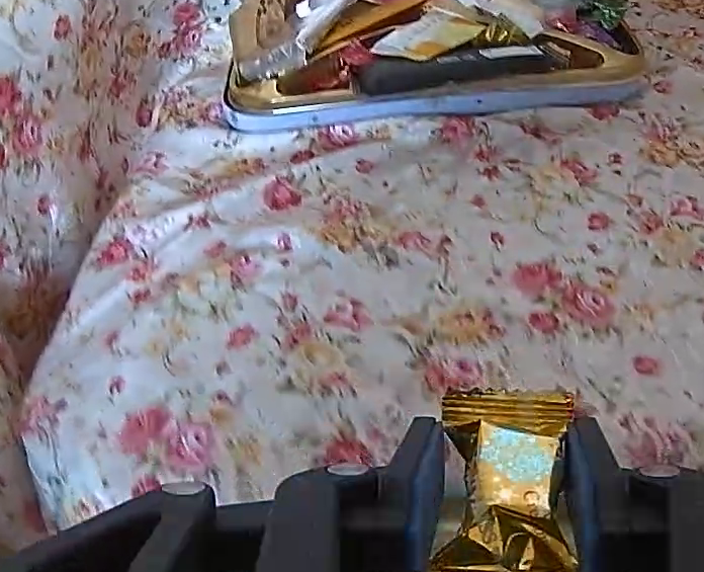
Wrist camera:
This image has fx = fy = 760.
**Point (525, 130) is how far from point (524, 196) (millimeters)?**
69

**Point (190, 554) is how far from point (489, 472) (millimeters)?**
65

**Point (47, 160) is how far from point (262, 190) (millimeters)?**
141

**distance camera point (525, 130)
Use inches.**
19

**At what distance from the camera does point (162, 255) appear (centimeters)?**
44

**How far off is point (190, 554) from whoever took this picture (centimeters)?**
9

